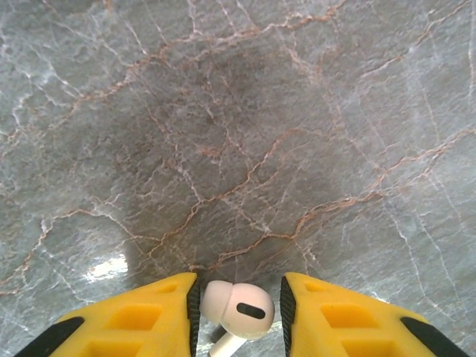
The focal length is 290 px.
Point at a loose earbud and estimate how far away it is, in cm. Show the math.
Location: (238, 306)
Opposite edges: (207, 318), (273, 318)
Apparent size = 273 - 207 = 66 px
True size ≈ 2.0 cm
Distance from the camera = focal length · true size / apparent size = 290 · 2.0 / 66 = 8.8 cm
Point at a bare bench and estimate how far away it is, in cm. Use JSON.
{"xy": [223, 111], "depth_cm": 7.8}
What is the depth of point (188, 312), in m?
0.075
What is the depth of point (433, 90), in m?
0.083
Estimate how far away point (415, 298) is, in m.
0.105
